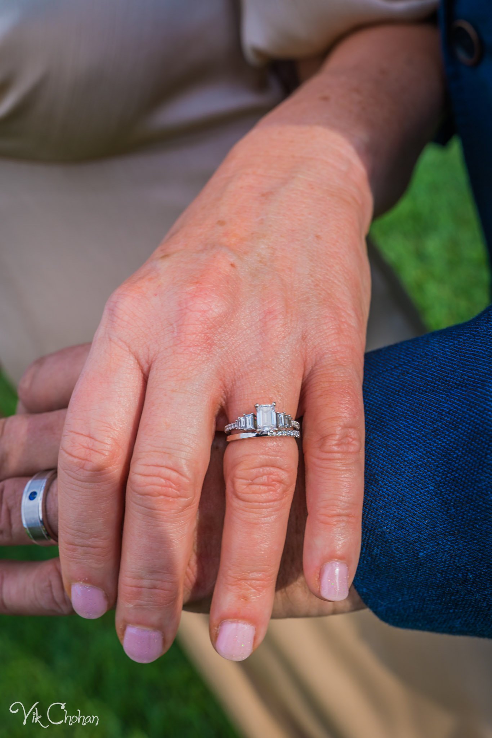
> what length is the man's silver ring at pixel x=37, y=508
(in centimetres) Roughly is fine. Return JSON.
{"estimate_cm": 2}
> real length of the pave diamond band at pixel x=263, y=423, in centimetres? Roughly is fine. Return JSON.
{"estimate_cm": 2}
